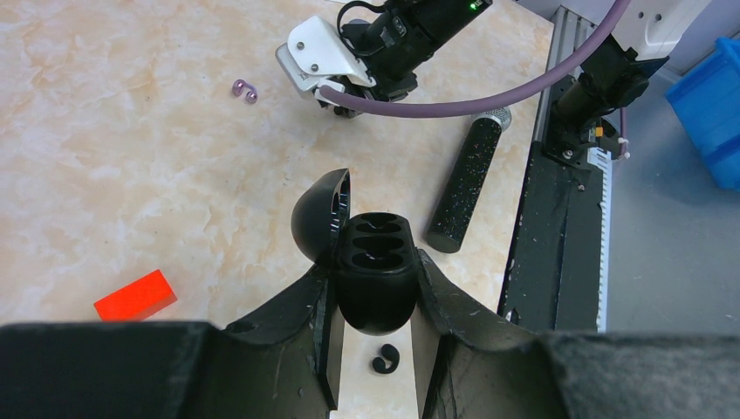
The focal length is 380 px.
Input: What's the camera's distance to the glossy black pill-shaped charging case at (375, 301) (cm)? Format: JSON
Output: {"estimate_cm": 10.0}
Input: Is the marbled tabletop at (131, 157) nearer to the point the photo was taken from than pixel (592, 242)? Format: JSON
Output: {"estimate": true}
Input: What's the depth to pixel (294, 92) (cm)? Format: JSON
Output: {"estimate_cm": 46.2}
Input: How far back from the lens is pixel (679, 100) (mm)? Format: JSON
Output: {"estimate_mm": 674}
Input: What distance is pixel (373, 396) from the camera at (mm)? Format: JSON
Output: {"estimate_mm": 333}
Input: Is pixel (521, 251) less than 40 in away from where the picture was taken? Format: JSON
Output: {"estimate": true}
